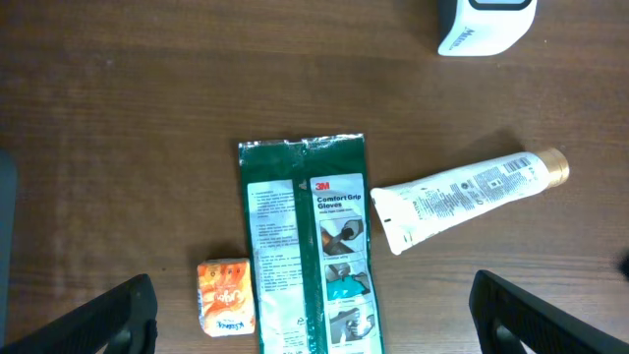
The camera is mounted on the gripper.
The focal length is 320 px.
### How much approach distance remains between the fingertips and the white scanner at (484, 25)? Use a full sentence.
The gripper's remaining advance to be level with the white scanner at (484, 25) is 12.0 in.

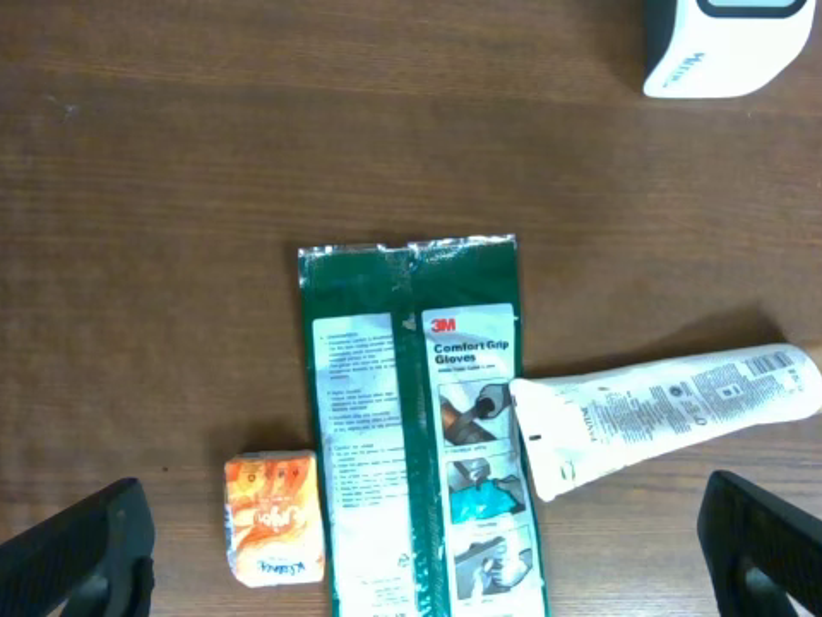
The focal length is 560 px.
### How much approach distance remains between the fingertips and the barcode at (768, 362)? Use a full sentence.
The gripper's remaining advance to be level with the barcode at (768, 362) is 9.2 in.

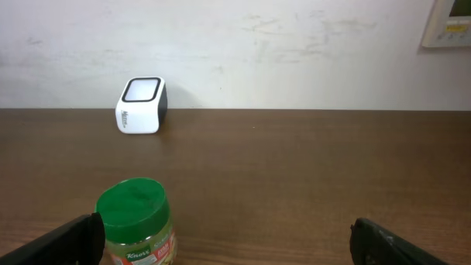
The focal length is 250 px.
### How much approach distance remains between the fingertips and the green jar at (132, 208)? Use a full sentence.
The gripper's remaining advance to be level with the green jar at (132, 208) is 4.3 in.

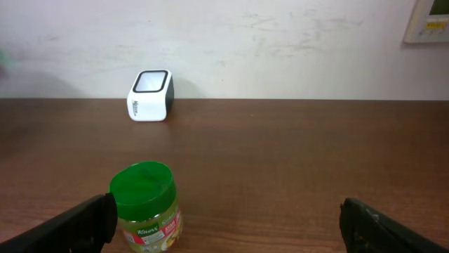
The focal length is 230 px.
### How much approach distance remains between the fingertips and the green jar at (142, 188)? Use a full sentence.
The gripper's remaining advance to be level with the green jar at (142, 188) is 4.3 in.

